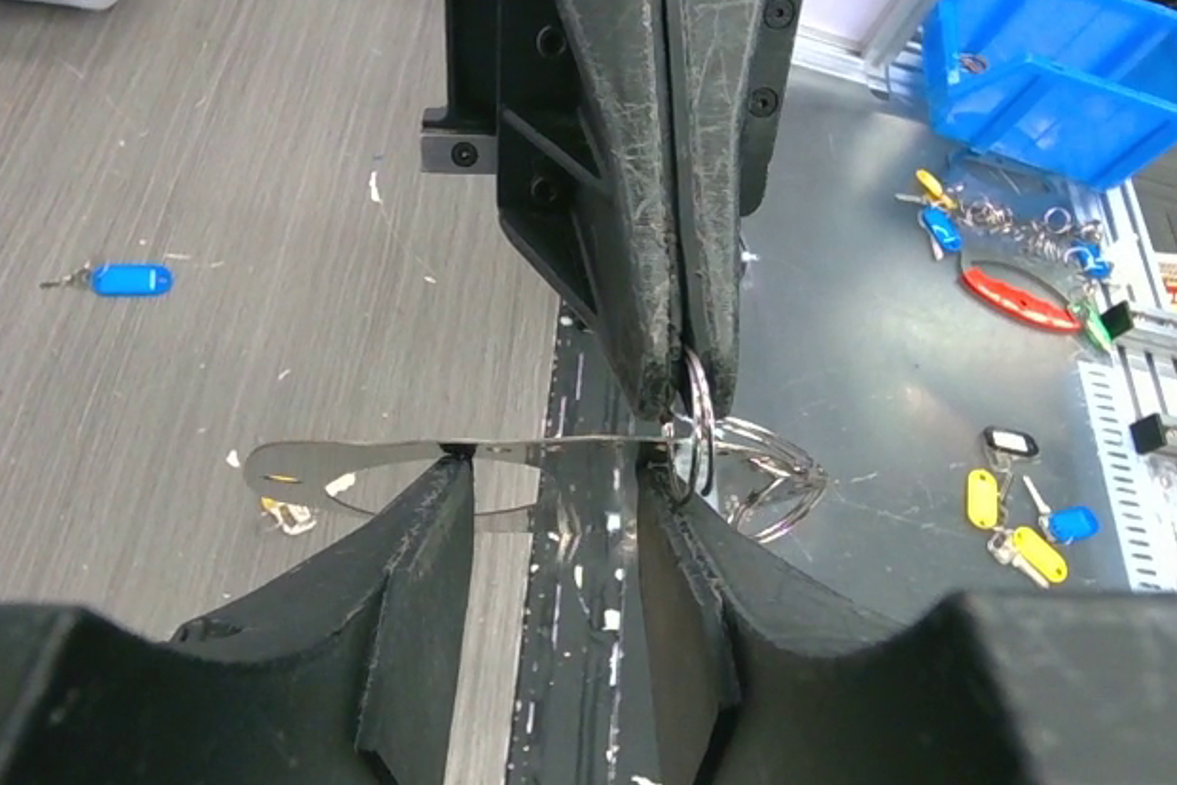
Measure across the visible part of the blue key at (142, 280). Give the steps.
Real size ≈ 5.0 cm
Endpoints: (90, 280), (171, 280)
Apparent size = 171 - 90 = 81 px
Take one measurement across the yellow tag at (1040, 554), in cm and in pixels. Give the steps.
Real size ≈ 4.9 cm
Endpoints: (1016, 530), (1064, 578)
Apparent size = √((1064 - 1016)² + (578 - 530)²) = 68 px
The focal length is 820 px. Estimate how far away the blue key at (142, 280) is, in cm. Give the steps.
Distance from the camera = focal length · real size / apparent size = 820 · 5.0 / 81 = 50.6 cm
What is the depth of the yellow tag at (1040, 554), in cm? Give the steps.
Distance from the camera = focal length · real size / apparent size = 820 · 4.9 / 68 = 59.1 cm
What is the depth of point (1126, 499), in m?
0.658
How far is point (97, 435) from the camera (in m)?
0.490
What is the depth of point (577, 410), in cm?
57.5
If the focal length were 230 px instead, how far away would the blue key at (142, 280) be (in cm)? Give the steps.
Distance from the camera = focal length · real size / apparent size = 230 · 5.0 / 81 = 14.2 cm
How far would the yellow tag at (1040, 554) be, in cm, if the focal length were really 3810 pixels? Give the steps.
Distance from the camera = focal length · real size / apparent size = 3810 · 4.9 / 68 = 274.5 cm
